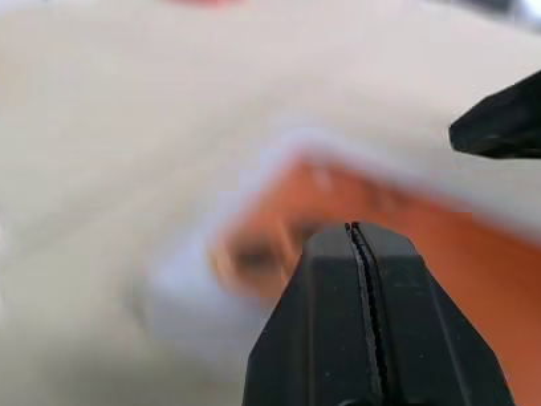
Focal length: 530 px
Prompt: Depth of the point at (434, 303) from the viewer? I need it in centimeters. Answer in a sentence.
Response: The point at (434, 303) sits 6.8 cm from the camera.

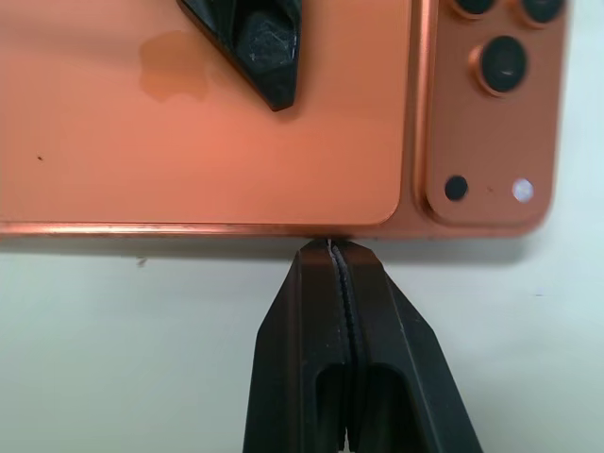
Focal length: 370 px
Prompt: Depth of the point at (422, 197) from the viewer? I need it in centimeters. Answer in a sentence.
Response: The point at (422, 197) sits 9.2 cm from the camera.

